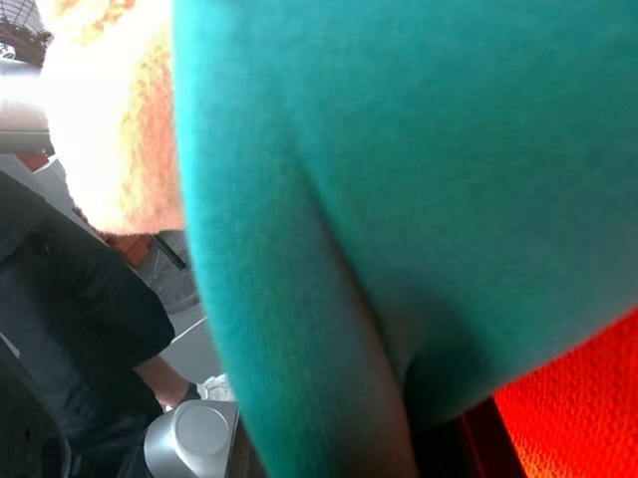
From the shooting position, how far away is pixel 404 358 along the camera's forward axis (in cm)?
6.1

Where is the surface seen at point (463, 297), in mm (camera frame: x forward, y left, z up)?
(57, -22, -9)

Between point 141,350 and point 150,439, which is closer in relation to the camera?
point 150,439

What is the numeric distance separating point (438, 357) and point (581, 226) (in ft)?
0.09

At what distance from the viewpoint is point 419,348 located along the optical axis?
6.0cm

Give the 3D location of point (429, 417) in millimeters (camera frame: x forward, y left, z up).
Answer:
(63, -19, -29)

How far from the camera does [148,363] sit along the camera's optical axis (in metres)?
0.87

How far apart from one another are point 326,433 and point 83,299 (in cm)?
82.6

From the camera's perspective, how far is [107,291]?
78.8 centimetres

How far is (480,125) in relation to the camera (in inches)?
2.09

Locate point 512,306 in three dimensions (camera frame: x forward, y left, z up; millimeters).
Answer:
(57, -29, -10)

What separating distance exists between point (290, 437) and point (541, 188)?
0.161ft

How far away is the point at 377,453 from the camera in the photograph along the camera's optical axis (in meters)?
0.06

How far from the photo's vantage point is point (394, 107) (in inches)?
2.09

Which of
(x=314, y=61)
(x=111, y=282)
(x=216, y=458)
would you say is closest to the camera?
(x=314, y=61)

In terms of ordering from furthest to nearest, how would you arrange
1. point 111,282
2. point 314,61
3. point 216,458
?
point 111,282, point 216,458, point 314,61

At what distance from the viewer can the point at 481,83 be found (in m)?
0.05

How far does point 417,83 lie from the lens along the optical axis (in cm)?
5.3

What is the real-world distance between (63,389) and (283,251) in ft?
2.48

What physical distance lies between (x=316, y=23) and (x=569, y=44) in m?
0.03

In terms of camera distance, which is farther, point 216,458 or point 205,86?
point 216,458

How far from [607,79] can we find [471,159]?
0.070ft
